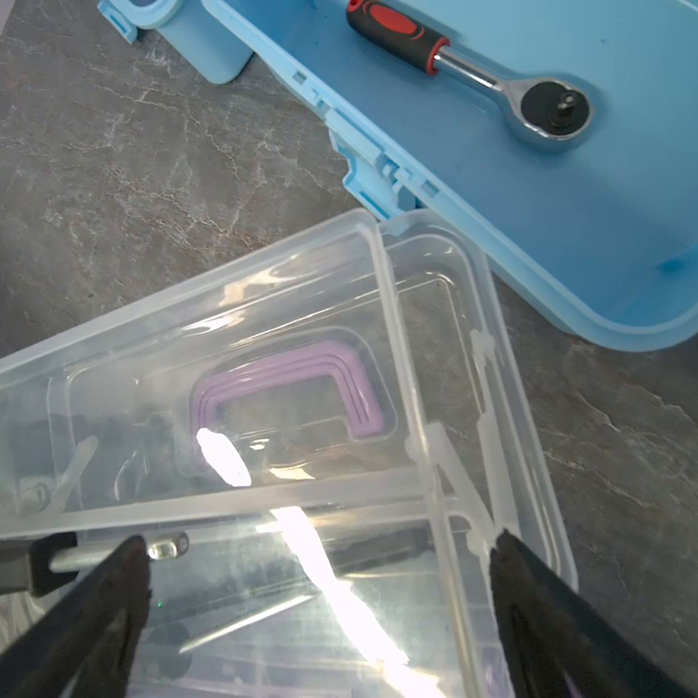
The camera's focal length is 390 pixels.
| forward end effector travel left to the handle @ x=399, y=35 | 20.4 cm |
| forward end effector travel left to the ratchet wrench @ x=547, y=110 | 15.4 cm |
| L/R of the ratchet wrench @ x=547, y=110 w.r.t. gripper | right |
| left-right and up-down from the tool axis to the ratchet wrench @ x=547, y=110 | right by 11.1 cm, then up by 9.6 cm |
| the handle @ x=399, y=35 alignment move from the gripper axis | right by 4.6 cm, then up by 13.2 cm |
